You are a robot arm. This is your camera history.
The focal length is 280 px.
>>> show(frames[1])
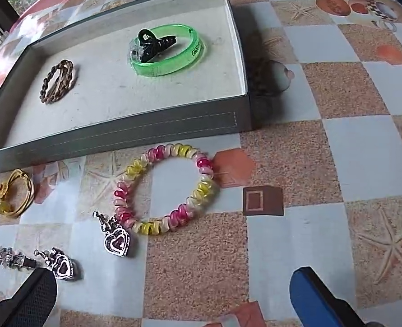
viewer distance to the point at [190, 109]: 7 in
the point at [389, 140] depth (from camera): 7 in
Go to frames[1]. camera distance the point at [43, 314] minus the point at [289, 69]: -6 in
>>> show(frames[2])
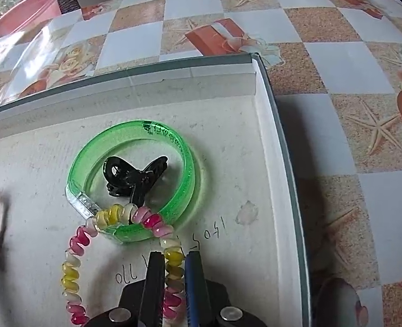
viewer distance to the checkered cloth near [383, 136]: 6 in
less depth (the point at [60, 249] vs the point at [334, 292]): The point at [334, 292]
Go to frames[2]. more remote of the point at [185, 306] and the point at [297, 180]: The point at [297, 180]
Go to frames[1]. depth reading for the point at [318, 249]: 6 in
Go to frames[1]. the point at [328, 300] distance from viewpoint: 3 in
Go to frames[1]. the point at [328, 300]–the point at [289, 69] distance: 8 in
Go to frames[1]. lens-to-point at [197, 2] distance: 12 in
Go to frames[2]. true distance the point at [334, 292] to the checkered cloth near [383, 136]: 4 in
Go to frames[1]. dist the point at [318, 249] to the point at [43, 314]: 6 in
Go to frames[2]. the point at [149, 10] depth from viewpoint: 11 in
